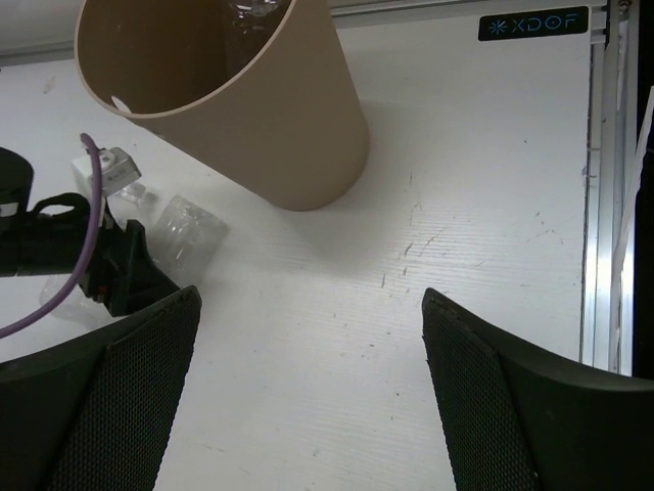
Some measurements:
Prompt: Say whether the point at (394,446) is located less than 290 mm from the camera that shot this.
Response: No

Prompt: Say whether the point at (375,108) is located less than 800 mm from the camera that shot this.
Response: Yes

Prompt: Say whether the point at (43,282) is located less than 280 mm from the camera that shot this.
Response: No

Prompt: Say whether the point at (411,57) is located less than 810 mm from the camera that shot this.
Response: Yes

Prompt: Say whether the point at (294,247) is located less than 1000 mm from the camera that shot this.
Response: Yes

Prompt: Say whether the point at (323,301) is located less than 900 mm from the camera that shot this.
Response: Yes

